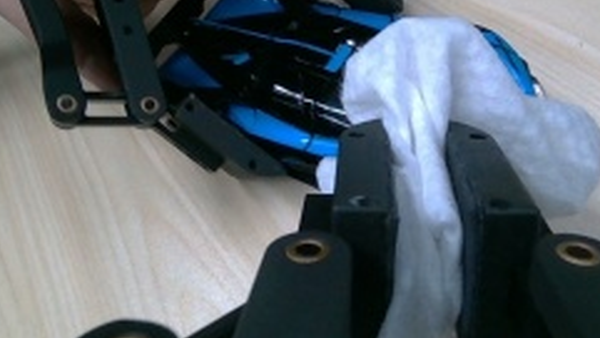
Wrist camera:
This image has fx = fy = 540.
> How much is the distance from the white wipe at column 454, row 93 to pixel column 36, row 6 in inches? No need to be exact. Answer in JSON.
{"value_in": 5}
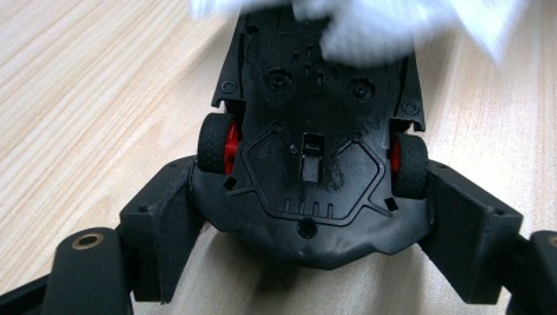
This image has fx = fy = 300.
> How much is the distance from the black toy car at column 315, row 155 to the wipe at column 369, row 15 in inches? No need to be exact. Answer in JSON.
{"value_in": 2}
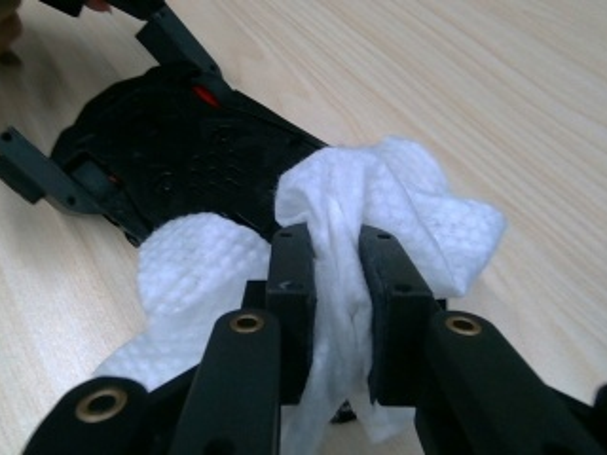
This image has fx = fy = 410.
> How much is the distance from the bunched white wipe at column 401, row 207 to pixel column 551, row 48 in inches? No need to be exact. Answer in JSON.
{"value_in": 8}
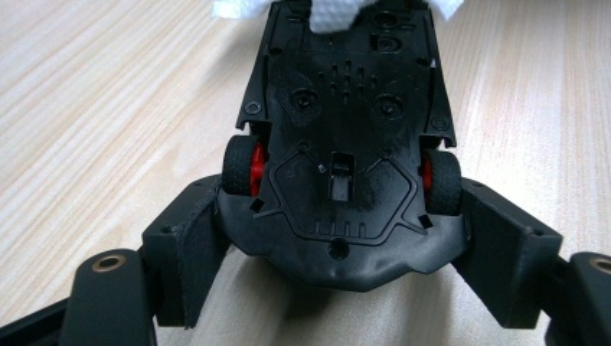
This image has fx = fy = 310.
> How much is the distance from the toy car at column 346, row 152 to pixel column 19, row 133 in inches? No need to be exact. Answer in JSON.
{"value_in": 7}
